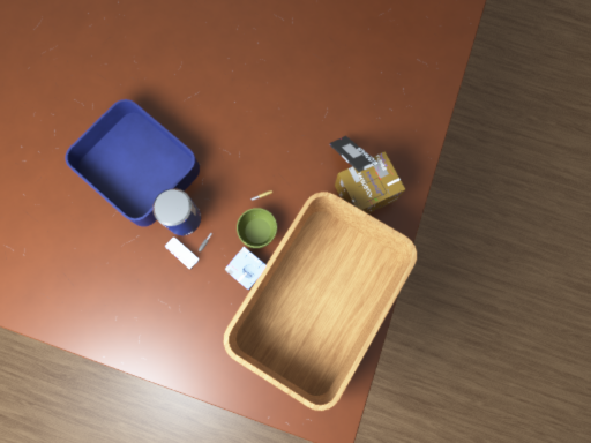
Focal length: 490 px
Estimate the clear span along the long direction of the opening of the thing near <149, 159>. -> Around 8 inches.
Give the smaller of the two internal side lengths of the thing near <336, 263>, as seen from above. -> Around 8 inches.
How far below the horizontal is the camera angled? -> Around 78 deg.
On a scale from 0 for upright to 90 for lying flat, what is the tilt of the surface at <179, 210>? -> Around 90 deg.
